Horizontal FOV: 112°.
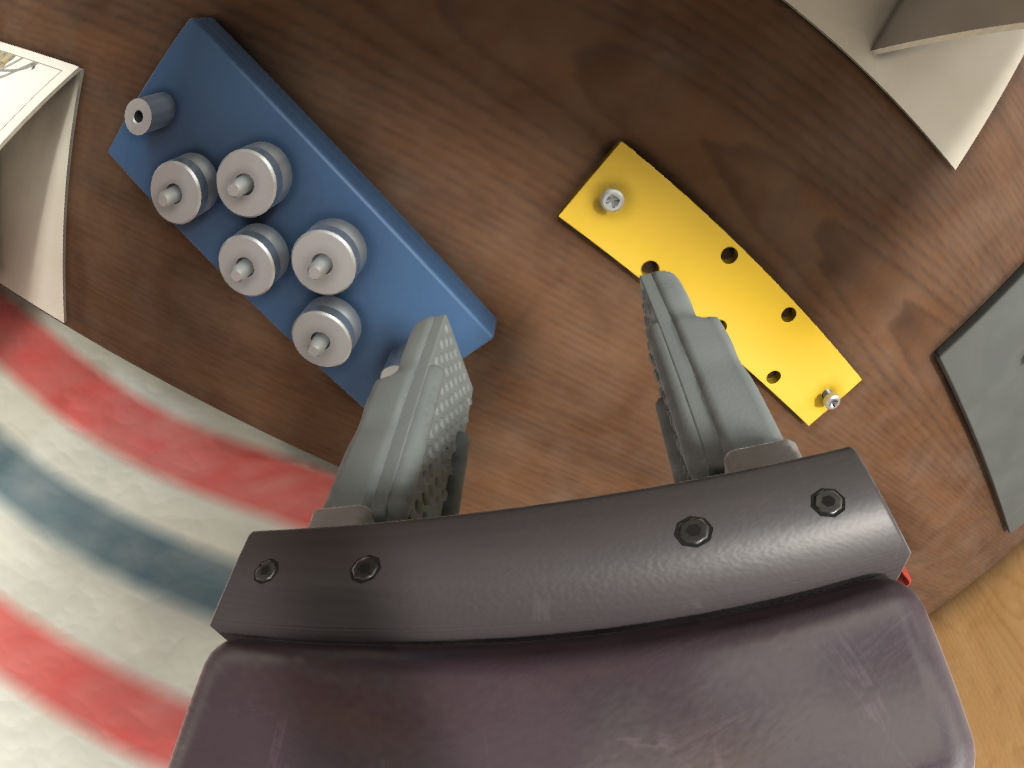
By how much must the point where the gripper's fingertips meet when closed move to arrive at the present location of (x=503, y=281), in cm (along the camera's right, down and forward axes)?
(-1.6, -3.8, 10.9)

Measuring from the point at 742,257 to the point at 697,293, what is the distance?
3.0cm

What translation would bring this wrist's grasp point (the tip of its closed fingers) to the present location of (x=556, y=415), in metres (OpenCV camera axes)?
(0.015, 0.033, 0.158)

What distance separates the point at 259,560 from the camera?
0.235ft

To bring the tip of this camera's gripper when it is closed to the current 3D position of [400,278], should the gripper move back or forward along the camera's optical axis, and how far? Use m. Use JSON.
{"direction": "forward", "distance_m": 0.087}

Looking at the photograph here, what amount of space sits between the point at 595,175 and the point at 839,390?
7.90 inches

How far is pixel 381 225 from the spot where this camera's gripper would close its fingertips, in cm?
11.6

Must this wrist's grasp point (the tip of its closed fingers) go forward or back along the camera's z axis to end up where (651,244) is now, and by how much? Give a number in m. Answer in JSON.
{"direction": "forward", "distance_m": 0.086}

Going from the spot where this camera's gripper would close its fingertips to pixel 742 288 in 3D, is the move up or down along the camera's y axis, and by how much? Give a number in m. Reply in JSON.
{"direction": "up", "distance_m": 0.035}

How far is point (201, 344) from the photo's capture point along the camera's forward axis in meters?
0.296

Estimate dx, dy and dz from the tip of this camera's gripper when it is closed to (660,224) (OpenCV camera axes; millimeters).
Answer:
(59, -61, 80)

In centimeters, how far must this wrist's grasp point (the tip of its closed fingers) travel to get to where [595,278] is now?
11.6

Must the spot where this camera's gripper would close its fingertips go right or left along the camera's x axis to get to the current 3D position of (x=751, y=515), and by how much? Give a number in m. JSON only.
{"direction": "right", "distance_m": 0.018}

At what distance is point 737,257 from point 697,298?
3.0cm

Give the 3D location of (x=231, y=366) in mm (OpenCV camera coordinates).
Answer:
(-181, -11, 304)

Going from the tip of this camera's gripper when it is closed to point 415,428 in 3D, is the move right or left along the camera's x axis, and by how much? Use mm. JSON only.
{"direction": "left", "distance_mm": 32}

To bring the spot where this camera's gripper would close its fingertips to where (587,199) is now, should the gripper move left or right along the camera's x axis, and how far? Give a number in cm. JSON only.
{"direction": "right", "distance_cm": 2.3}

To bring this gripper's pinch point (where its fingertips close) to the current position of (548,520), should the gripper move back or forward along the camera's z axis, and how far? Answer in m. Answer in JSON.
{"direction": "back", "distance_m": 0.086}

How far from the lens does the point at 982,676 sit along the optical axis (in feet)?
1.202

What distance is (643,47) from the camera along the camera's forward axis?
0.621 feet
